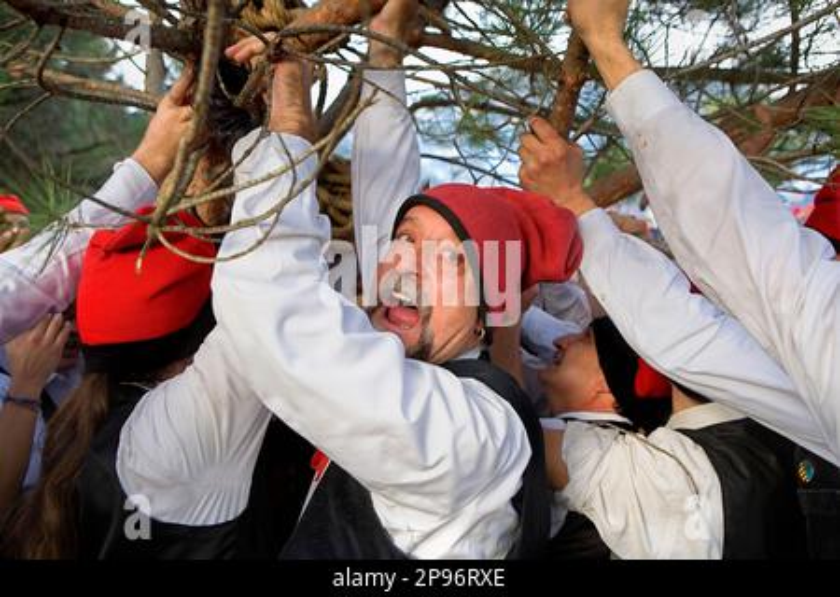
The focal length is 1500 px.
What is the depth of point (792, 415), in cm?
194.2
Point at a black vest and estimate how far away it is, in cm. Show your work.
Position in the image: (361, 523)
Opposite edges: (284, 549), (542, 446)
Size in the image = sqrt((542 - 284)**2 + (549 - 446)**2) = 278 px
True size ~ 35.1 cm
Distance = focal length * true size / size in the image = 1500 * 35.1 / 278 = 189.4 cm
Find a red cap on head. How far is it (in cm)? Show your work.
Position in the image: (506, 226)
Opposite edges: (413, 196), (579, 262)
Size in the image = sqrt((579 - 413)**2 + (262 - 196)**2) = 179 px
True size ~ 24.3 cm
Distance = focal length * true size / size in the image = 1500 * 24.3 / 179 = 203.6 cm
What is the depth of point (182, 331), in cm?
213.8
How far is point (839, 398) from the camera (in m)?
1.791
